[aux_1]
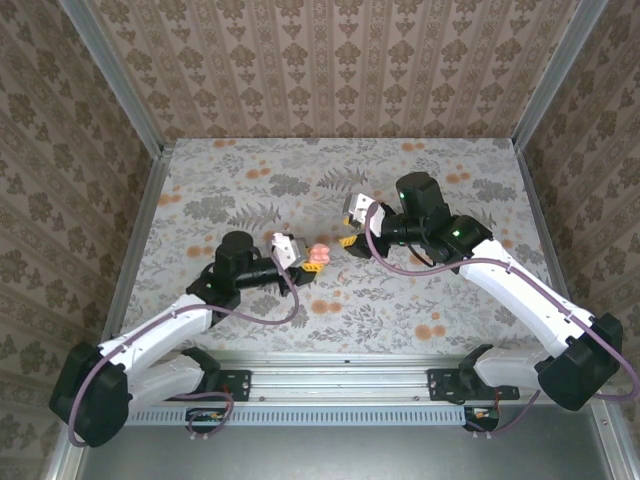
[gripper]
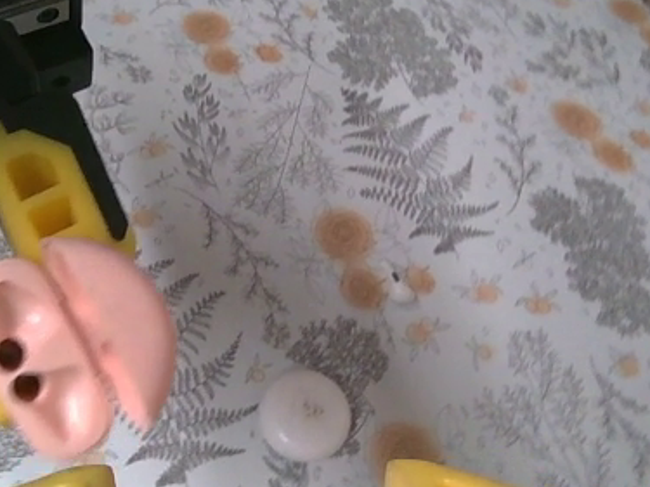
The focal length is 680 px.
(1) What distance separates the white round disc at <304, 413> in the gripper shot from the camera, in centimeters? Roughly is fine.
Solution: 35 centimeters
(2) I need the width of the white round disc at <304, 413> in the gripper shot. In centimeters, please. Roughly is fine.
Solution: 5 centimeters
